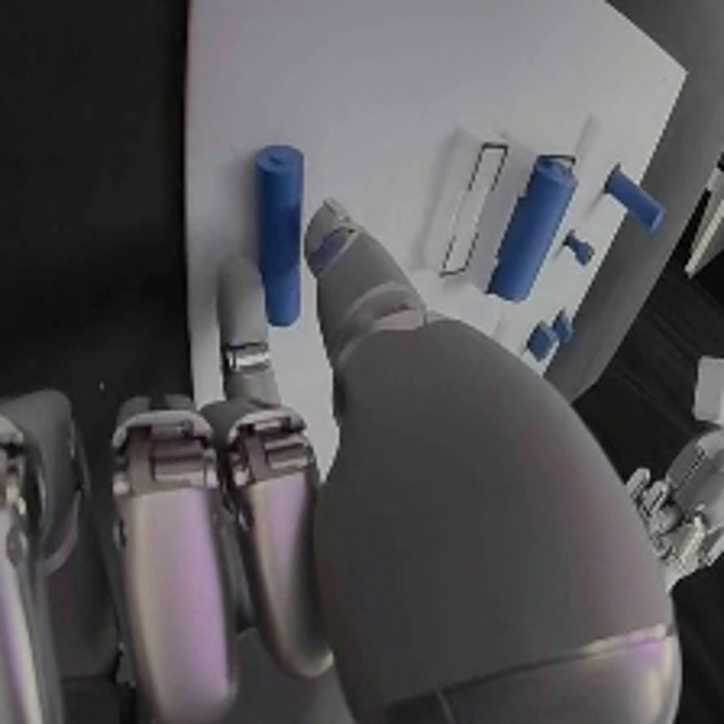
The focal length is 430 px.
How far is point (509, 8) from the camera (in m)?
0.147
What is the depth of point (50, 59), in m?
0.077
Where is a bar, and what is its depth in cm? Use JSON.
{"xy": [276, 237], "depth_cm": 12.8}
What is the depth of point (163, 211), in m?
0.119
